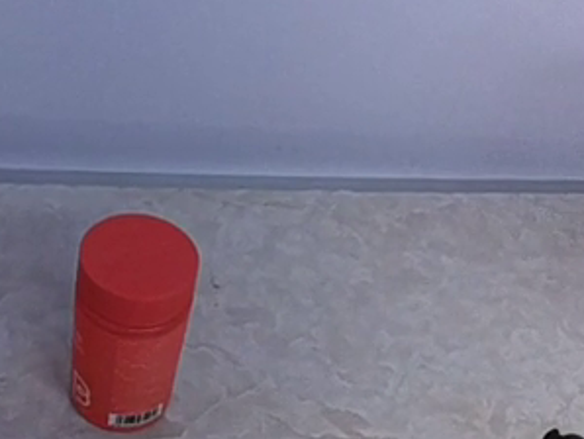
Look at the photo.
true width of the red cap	5 centimeters
